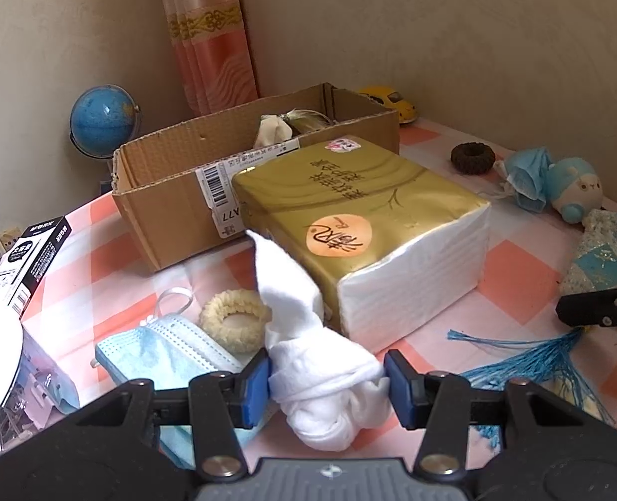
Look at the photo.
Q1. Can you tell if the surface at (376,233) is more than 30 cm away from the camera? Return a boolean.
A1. False

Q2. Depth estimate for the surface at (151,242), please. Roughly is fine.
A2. 24 cm.

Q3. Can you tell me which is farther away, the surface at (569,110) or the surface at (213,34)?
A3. The surface at (213,34).

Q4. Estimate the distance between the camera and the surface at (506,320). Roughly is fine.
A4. 18 cm.

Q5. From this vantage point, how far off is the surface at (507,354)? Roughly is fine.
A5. 16 cm.

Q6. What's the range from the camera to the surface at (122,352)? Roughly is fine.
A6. 16 cm.

